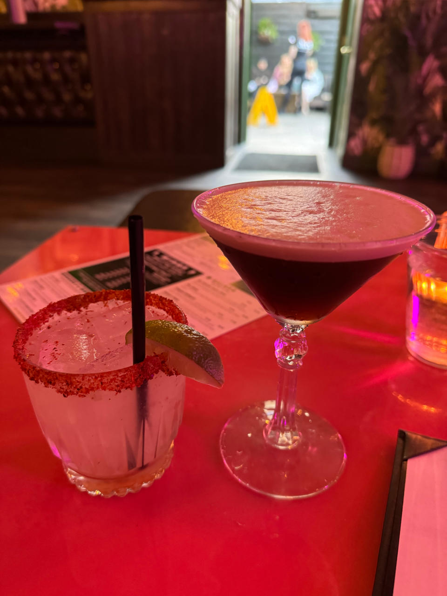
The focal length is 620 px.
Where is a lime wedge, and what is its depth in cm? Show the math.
Pixel: (184, 350)
Edges: (146, 327), (222, 375)
Size in pixels = √((222 − 146)² + (375 − 327)²) = 90 px
True size ≈ 4.6 cm
Depth = focal length × true size ÷ size in pixels = 620 × 4.6 ÷ 90 = 31.7 cm
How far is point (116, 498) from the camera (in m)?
0.335
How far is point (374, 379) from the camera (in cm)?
43.7
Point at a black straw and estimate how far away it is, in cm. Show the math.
Pixel: (138, 306)
Edges: (136, 215), (143, 463)
Size in pixels = √((143 − 136)² + (463 − 215)²) = 248 px
True size ≈ 11.9 cm
Depth = focal length × true size ÷ size in pixels = 620 × 11.9 ÷ 248 = 29.8 cm
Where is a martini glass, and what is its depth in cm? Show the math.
Pixel: (297, 294)
Edges: (274, 495), (319, 182)
Size in pixels = √((319 − 274)² + (495 − 182)²) = 316 px
True size ≈ 18.3 cm
Depth = focal length × true size ÷ size in pixels = 620 × 18.3 ÷ 316 = 35.9 cm
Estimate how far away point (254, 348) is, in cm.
47.1
